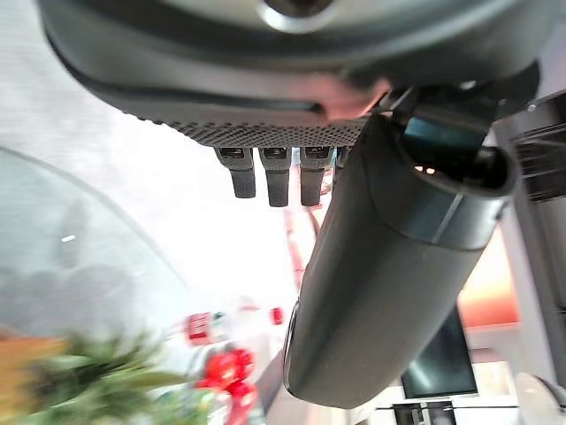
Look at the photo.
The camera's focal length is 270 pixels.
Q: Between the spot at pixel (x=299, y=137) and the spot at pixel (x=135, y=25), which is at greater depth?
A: The spot at pixel (x=299, y=137).
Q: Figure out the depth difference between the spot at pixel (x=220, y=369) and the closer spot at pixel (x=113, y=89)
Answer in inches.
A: Around 18.8 in.
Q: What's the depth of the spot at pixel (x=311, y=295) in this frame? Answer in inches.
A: Around 3.0 in.
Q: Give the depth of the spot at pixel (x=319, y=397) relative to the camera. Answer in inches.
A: Around 3.7 in.
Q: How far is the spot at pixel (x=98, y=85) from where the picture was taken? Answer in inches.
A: Around 2.1 in.
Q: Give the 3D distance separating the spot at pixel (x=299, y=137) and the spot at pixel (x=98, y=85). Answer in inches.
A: Around 2.0 in.
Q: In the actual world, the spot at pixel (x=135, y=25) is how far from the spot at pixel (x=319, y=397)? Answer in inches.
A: Around 4.4 in.
